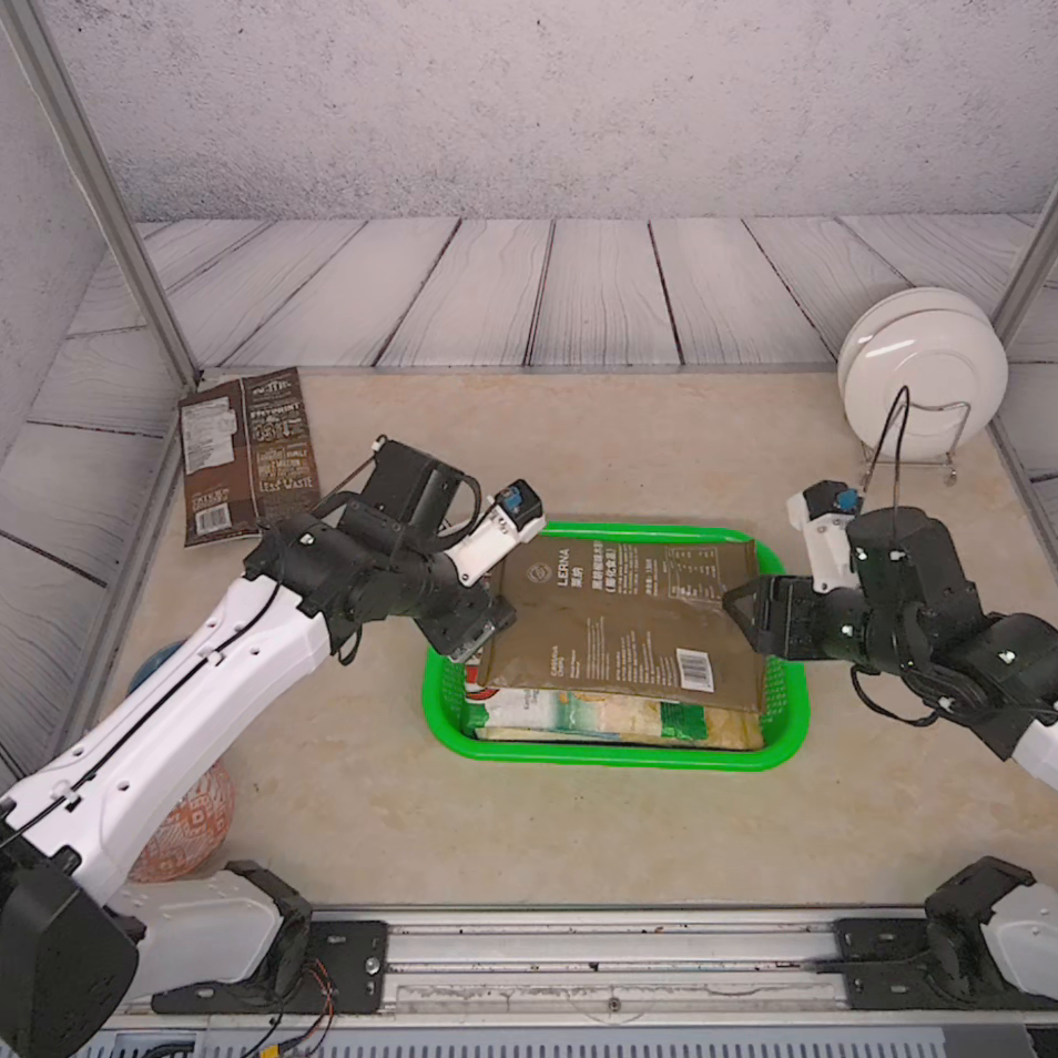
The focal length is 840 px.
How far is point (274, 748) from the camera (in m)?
0.89
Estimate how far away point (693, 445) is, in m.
1.16
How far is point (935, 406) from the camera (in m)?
1.01
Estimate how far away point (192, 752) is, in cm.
45.5
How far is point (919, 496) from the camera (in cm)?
108.0
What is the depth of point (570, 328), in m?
1.22
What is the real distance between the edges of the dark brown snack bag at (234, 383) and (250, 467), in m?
0.16
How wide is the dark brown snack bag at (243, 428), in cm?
16.8
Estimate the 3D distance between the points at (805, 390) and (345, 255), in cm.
68.0
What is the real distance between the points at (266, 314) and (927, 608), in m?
0.95
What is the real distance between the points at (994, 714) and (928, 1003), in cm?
37.5
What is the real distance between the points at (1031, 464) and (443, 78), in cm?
94.0
